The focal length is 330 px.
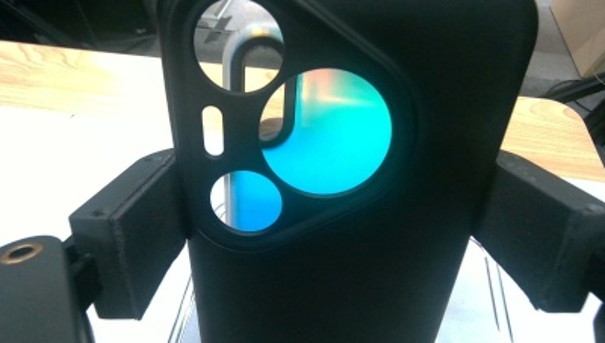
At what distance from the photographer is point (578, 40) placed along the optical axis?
4.561ft

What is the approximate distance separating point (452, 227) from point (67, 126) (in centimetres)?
26.5

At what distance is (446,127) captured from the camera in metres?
0.08

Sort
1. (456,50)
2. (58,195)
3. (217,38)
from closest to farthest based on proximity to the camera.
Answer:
(456,50)
(58,195)
(217,38)

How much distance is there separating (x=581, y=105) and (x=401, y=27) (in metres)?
1.53

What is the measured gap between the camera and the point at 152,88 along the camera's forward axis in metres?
0.29

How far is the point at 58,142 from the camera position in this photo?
0.23 m

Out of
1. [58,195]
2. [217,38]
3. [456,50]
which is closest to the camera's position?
[456,50]

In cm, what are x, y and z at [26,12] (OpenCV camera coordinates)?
(-96.5, -55.5, 113.7)

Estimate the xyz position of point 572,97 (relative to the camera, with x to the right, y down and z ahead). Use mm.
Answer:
(918, -252, 1111)

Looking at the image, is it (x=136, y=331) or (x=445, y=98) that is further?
(x=136, y=331)

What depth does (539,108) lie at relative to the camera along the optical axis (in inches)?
11.04

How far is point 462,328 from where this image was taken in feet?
0.51

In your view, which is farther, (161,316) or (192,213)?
(161,316)

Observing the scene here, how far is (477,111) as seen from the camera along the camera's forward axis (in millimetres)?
75

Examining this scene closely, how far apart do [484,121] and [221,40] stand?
4.911 ft

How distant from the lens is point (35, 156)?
0.731 ft

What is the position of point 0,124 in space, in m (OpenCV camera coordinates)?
(-0.224, -0.035, 0.241)

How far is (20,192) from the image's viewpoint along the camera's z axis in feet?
0.68

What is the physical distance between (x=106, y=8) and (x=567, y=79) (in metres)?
1.82

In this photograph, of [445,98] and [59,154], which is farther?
[59,154]

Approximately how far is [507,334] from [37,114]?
1.101 ft

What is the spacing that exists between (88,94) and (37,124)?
6.1 centimetres
